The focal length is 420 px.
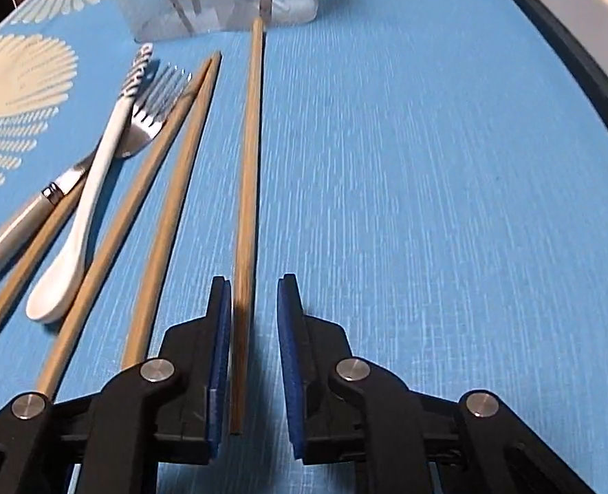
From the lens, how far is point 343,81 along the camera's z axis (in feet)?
0.699

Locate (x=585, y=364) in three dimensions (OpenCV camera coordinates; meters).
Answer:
(0.099, 0.044, 0.120)

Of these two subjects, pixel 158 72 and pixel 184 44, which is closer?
pixel 158 72

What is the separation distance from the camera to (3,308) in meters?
0.147

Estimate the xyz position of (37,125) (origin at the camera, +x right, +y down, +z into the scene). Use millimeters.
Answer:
(-170, -74, 223)

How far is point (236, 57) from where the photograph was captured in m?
0.237

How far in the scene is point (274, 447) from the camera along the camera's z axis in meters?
0.118

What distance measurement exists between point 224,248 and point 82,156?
0.108 m

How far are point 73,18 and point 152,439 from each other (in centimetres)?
40.1

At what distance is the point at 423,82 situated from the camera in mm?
208

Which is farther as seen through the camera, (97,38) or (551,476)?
(97,38)

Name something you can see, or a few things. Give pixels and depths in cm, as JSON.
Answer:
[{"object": "chopstick", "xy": [249, 219], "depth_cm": 16.3}]

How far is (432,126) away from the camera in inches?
7.41

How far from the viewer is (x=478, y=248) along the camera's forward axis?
0.494 feet

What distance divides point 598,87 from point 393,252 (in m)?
0.168

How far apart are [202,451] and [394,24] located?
264 mm

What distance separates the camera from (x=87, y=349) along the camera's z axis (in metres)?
0.137

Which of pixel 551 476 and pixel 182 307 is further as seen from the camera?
pixel 182 307
